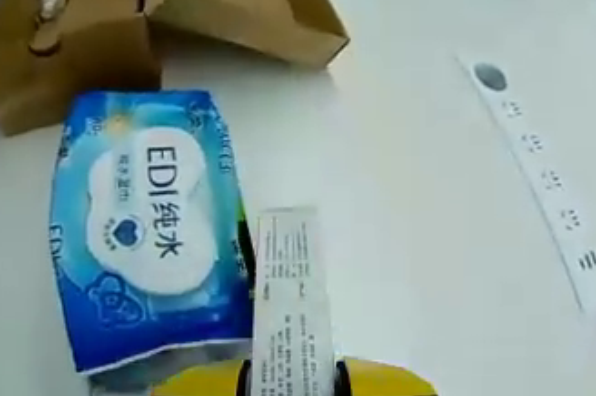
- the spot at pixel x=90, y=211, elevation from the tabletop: 1.9 inches
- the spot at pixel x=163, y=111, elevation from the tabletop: 1.6 inches
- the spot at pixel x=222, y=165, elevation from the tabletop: 1.5 inches
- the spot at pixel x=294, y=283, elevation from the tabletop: 4.0 inches
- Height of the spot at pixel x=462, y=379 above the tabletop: 0.0 inches
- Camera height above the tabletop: 9.4 inches
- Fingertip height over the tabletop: 4.0 inches
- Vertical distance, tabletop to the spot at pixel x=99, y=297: 1.9 inches
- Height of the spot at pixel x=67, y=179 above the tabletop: 1.8 inches
